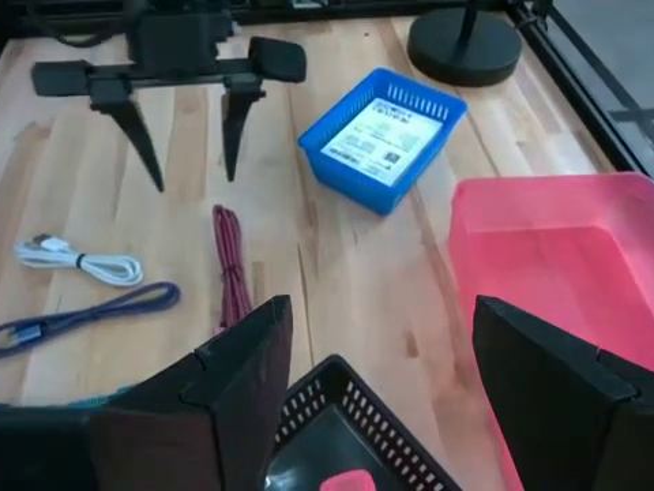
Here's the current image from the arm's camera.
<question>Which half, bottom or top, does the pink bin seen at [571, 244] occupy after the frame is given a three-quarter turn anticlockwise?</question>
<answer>Bottom</answer>
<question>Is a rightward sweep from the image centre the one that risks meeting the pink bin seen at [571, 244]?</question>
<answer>Yes</answer>
